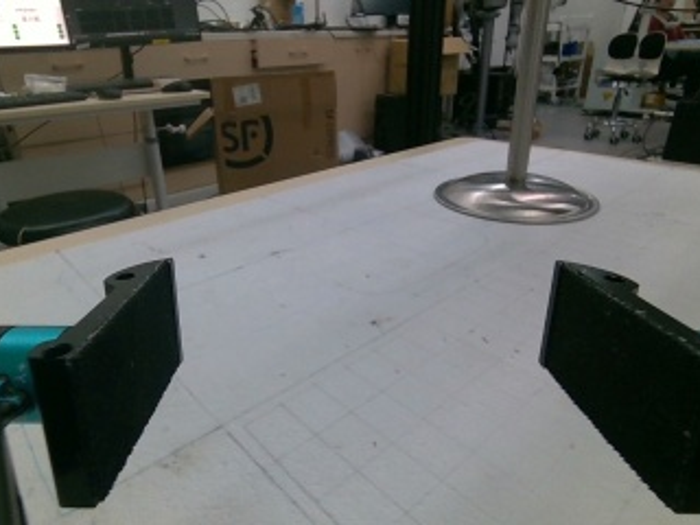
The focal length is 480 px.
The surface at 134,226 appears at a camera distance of 16.6 in.
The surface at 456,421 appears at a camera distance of 8.2 in.
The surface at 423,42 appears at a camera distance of 63.3 in.
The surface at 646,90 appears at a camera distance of 128.4 in.
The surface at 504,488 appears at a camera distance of 6.9 in.
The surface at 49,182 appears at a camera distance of 65.5 in.
